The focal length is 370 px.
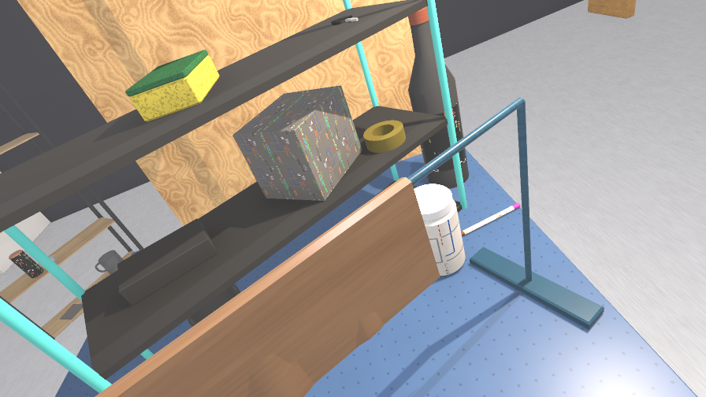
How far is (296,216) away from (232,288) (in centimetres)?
15.4

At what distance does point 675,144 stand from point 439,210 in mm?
1602

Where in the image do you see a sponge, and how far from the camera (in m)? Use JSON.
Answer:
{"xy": [174, 86], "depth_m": 0.344}

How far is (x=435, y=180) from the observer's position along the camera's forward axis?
0.678 m

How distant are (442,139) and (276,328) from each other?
46.3cm

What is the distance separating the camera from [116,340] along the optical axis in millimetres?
364

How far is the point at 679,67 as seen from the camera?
1941 millimetres

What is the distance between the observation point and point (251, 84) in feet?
1.167

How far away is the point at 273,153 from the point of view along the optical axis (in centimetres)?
43.6

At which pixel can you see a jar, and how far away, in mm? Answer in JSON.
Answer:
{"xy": [441, 226], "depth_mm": 464}

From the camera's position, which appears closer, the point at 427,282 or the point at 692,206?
the point at 427,282

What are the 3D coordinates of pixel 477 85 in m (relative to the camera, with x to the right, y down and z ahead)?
(0.845, -0.769, 2.516)

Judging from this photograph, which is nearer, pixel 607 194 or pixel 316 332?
pixel 316 332

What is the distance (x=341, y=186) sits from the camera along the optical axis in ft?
1.536

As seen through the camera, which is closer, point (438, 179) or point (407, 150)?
point (407, 150)

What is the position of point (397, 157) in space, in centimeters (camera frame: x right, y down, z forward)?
(5.9, -5.5, 48.9)

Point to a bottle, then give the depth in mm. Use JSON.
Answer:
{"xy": [432, 101], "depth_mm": 580}

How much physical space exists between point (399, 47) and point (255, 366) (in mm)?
857

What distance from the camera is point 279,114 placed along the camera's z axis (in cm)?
45.4

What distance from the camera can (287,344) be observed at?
0.823ft
